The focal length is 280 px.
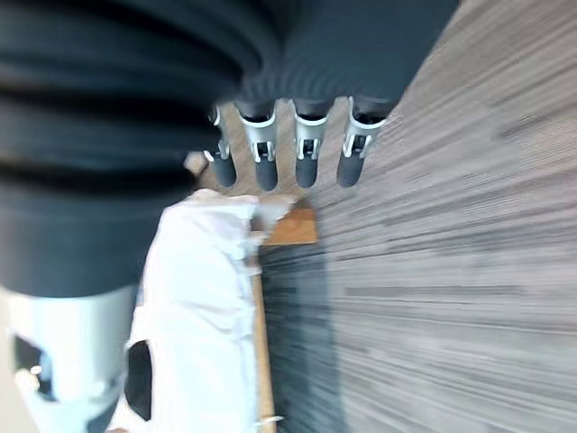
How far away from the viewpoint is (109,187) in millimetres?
65

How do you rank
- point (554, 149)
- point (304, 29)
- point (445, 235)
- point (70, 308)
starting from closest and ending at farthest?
1. point (304, 29)
2. point (70, 308)
3. point (554, 149)
4. point (445, 235)

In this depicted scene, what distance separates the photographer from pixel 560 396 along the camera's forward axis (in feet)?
1.691

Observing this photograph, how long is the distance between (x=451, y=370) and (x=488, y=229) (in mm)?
354

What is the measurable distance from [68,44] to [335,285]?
1.031 metres

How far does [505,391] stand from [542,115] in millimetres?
557

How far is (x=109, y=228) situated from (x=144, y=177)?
28 mm

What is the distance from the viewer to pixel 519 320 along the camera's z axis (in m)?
0.574

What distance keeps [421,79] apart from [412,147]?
0.161 m

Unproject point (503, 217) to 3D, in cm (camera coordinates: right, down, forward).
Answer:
(46.7, -2.5, 58.3)

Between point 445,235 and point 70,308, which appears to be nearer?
point 70,308

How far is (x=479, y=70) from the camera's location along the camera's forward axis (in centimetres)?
59.7

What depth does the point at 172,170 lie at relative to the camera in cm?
7.6

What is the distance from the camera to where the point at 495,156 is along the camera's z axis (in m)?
0.584

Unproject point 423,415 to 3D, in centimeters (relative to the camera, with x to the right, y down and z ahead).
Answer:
(39.8, 49.7, 76.5)

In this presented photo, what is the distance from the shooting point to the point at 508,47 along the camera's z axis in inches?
21.61

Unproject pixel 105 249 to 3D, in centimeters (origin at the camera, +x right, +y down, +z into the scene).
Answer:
(-5.7, 0.6, 9.6)

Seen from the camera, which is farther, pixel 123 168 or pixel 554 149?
pixel 554 149

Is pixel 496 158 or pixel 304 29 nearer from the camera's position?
pixel 304 29

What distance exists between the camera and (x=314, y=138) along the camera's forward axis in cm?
14.3

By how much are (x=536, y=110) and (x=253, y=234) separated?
0.696 meters

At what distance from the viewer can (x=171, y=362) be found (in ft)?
2.467

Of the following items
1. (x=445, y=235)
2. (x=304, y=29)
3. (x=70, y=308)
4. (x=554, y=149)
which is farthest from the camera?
(x=445, y=235)
